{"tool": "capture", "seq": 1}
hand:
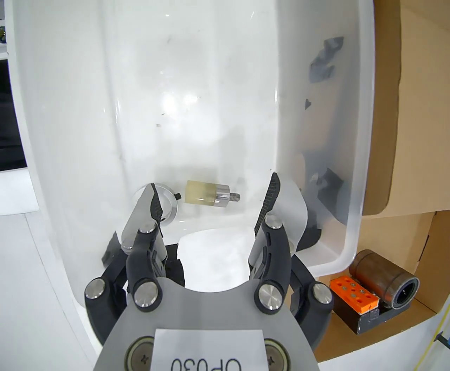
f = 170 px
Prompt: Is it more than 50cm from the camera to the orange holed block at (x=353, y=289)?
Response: No.

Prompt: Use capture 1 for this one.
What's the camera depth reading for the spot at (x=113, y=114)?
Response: Approximately 16.9cm.

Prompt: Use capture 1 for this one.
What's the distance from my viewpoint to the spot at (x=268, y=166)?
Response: Approximately 19.7cm.

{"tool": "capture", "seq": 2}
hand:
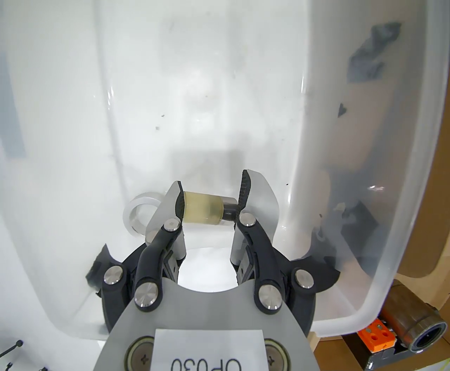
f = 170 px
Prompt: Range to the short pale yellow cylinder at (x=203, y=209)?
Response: Approximately 12.6cm.

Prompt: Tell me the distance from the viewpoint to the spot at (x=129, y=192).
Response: Approximately 17.5cm.

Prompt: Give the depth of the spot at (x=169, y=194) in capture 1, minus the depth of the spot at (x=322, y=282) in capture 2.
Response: 7.4cm.

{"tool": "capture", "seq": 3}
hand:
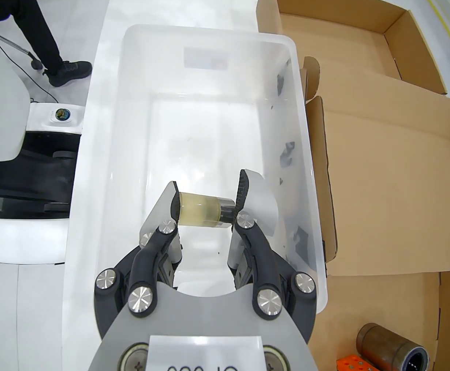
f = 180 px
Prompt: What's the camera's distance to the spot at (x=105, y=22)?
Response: Approximately 29.1cm.

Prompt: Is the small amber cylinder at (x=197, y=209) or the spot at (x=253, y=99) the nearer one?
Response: The small amber cylinder at (x=197, y=209).

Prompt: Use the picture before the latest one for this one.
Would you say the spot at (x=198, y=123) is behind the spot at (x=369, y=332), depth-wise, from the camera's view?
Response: No.

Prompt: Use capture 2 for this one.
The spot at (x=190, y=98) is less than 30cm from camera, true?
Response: Yes.

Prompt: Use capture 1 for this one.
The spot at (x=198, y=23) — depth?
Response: Approximately 15.9cm.

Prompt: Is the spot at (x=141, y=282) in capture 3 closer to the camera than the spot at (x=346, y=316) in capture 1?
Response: Yes.

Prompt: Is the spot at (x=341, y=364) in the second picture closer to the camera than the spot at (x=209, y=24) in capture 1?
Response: No.

